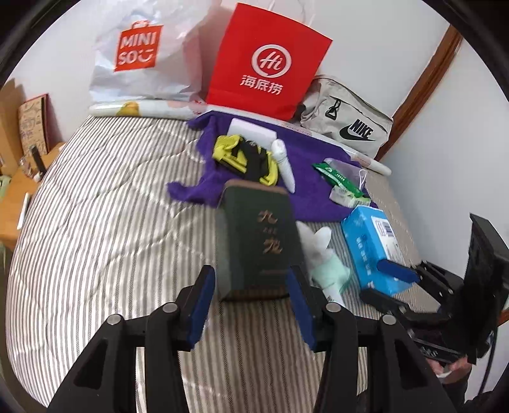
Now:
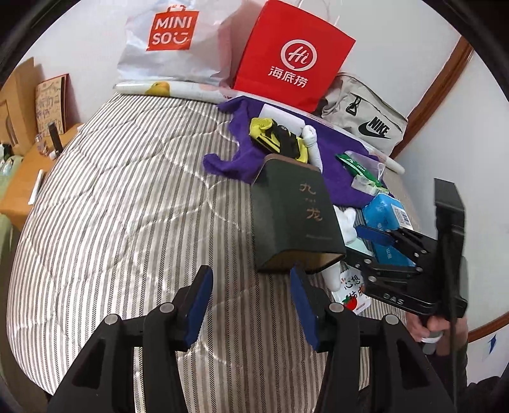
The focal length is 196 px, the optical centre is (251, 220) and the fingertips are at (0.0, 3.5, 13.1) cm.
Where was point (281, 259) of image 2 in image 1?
[238, 293]
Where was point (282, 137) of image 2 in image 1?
[250, 155]
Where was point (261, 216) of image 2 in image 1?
[223, 246]
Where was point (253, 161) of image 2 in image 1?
[214, 187]
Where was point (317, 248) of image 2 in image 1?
[274, 283]
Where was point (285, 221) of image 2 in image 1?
[240, 257]
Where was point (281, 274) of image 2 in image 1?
[246, 303]
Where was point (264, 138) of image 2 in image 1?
[228, 159]
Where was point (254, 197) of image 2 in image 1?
[218, 223]
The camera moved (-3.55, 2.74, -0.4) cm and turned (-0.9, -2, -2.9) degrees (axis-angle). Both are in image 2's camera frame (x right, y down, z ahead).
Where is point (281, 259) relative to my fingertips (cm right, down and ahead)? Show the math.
In image 1: (238, 293)
Lens distortion: small
Corrected for the turn = (238, 293) rotated by (0.9, 2, 2.9) degrees = (241, 289)
Parallax in x = 241 - 281 = -40 px
Pixels from centre = 241 - 251 = -10 px
Depth = (focal length * move right - pixels from centre * move ahead) / parallax = (196 * (-3.55) - (-10) * (-0.4)) / (-40) = (-695.8 - 4) / (-40) = -699.8 / (-40) = 17.5 cm
Right of the camera = (x - centre x) * depth / focal length = (281 - 251) * 17.5 / 196 = 2.7 cm
Down from the camera = (y - centre y) * depth / focal length = (259 - 220) * 17.5 / 196 = 3.5 cm
From the fingertips = (right, down, depth) - fingertips = (2.7, 3.5, 17.5) - (0.0, 3.5, 13.1) = (2.7, 0.0, 4.4) cm
Would closing now pinch that exact spot? no
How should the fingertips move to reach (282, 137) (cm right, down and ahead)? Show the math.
In image 1: (250, 155)
Lens distortion: too large to triangulate
Depth by eye ~ 28.3 cm
Right of the camera ~ 4.9 cm
Down from the camera ~ -12.9 cm
From the fingertips = (right, down, depth) - fingertips = (4.9, -12.9, 28.3) - (0.0, 3.5, 13.1) = (4.9, -16.4, 15.2) cm
Would closing now pinch that exact spot? no
